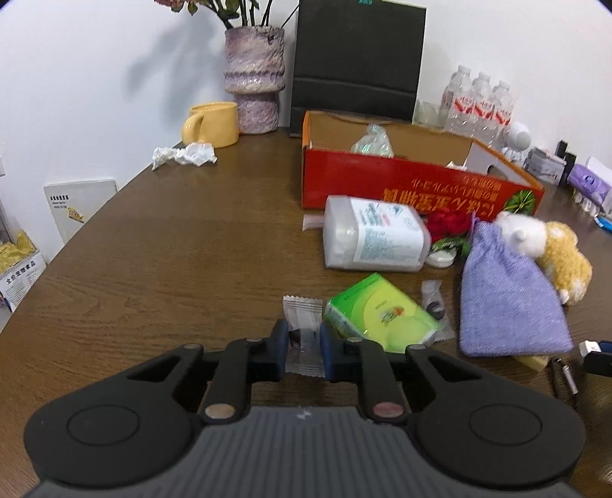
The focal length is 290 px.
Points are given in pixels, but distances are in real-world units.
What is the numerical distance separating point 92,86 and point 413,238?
3.098 ft

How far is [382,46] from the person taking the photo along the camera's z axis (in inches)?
17.81

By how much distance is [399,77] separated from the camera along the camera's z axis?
0.485m

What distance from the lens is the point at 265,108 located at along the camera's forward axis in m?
0.559

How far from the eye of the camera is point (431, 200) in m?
0.307

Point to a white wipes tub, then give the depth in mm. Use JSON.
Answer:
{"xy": [374, 239], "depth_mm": 216}

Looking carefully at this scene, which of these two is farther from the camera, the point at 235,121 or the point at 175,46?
the point at 175,46

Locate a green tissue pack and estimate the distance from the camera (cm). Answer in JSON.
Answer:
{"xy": [382, 312], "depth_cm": 17.9}

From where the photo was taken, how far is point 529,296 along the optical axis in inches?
6.97

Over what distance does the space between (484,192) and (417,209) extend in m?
0.090

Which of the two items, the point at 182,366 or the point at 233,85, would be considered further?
the point at 233,85

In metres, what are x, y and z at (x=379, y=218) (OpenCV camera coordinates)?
(0.060, -0.025, 0.231)

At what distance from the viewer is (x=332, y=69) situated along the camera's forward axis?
1.606 ft

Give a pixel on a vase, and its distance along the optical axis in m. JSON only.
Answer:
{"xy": [255, 75], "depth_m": 0.494}

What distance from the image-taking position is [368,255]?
22.2 centimetres

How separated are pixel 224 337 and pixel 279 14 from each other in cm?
68.4

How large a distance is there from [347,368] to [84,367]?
0.605ft

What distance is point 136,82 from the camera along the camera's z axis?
23.24 inches

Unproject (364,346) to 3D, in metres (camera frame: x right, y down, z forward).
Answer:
(0.021, 0.034, 0.096)

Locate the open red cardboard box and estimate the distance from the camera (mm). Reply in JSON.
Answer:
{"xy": [402, 183], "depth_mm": 295}

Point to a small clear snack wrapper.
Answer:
(302, 318)

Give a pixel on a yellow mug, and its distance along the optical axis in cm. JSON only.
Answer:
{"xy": [214, 124], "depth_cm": 47.0}

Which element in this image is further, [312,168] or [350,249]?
[312,168]
